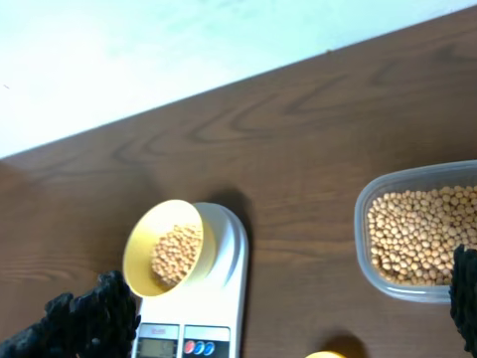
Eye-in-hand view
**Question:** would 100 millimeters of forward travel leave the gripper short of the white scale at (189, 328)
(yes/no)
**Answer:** yes

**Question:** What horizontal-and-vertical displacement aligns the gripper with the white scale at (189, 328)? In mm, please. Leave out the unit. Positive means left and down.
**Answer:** [111, 256]

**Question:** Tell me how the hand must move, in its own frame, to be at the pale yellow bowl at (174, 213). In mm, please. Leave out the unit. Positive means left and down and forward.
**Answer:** [139, 144, 287]

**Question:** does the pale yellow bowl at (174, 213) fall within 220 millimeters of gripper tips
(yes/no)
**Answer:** no

